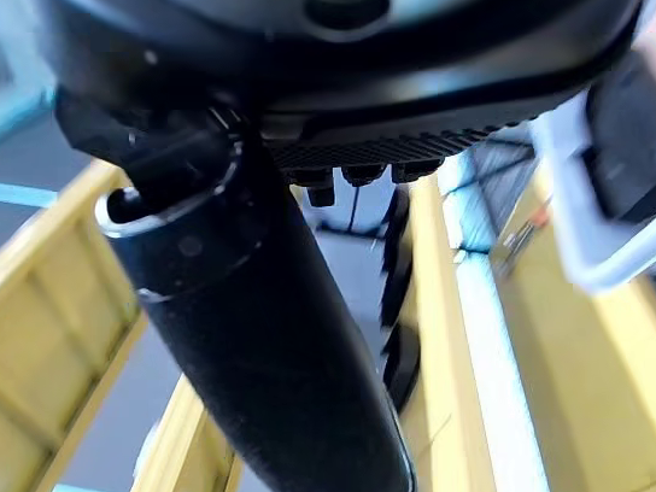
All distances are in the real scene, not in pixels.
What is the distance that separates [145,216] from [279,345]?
0.103 feet

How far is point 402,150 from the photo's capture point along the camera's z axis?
0.073 meters

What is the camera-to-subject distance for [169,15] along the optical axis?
43 millimetres

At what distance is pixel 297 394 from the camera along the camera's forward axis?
0.222 feet

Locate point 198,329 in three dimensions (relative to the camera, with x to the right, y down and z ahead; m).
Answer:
(-0.022, 0.014, 0.062)

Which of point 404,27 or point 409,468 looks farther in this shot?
point 409,468

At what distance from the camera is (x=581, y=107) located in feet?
1.853

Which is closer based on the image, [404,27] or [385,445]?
[404,27]

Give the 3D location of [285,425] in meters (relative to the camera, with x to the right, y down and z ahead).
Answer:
(-0.008, 0.035, 0.070)

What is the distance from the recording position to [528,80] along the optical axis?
0.056 metres

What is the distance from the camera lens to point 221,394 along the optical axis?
0.067 metres

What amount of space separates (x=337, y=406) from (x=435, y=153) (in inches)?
2.18

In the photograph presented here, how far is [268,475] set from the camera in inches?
2.95

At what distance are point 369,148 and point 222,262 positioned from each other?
35 mm

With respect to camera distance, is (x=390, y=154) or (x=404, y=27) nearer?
(x=404, y=27)

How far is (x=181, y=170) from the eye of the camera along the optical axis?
5.7 cm

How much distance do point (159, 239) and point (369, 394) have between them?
50 millimetres

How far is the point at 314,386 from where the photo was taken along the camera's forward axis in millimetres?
68

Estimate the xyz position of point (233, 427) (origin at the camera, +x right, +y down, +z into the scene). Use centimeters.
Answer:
(-1.9, 3.6, 7.0)
